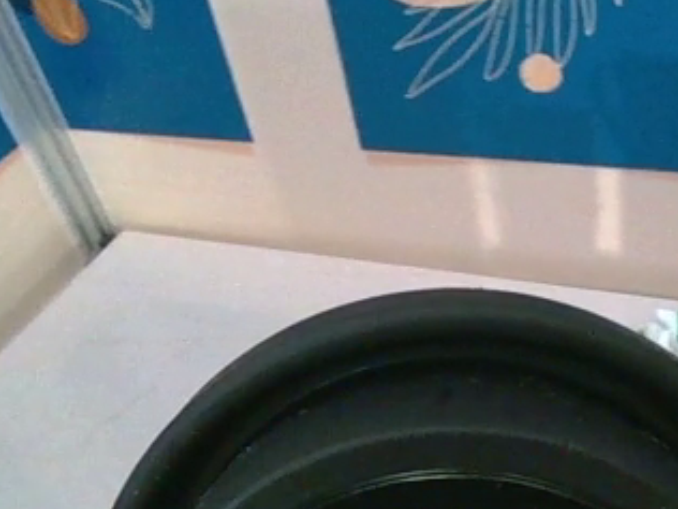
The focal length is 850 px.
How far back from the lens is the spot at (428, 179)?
Roughly 83.5cm.
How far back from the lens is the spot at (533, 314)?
Roughly 8.6cm.
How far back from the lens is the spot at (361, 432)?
Roughly 7.7cm.
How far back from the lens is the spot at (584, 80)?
Roughly 69.8cm.
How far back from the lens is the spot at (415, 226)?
Roughly 88.1cm.
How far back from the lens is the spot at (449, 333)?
Roughly 8.6cm.
